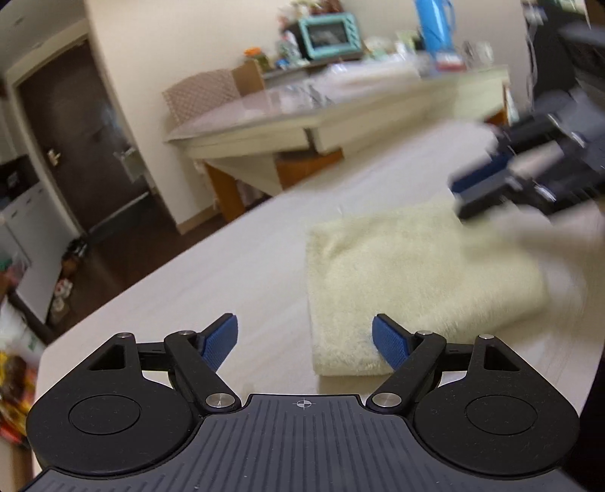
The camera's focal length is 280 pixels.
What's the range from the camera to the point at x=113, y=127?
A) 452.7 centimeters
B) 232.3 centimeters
B)
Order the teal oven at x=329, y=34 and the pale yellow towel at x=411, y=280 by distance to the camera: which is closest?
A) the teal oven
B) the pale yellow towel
B)
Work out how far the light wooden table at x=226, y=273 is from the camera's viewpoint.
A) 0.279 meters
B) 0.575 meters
A)
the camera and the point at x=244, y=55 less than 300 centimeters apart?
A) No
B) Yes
B)
